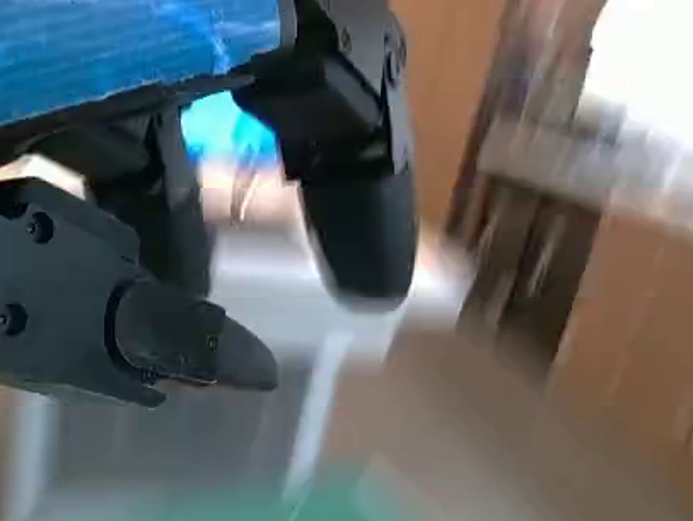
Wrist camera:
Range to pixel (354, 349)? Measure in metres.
1.149 metres

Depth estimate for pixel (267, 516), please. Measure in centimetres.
57.3 centimetres

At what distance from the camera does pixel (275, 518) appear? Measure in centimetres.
57.3 centimetres

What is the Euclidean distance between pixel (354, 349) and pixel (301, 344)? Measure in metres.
0.098 metres

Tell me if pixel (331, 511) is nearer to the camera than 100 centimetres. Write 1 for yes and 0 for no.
1

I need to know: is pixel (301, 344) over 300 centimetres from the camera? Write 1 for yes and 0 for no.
0

